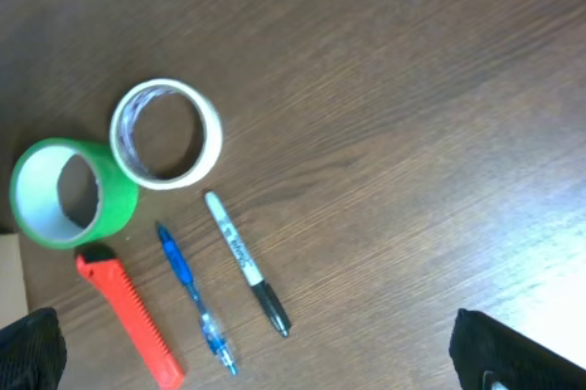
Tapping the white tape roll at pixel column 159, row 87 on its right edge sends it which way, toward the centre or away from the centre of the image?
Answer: away from the centre
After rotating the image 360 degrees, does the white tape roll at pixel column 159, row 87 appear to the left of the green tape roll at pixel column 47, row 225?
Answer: no
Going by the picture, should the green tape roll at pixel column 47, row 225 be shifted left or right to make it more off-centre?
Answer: left
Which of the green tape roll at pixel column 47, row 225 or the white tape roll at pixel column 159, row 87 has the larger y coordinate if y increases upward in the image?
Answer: the white tape roll
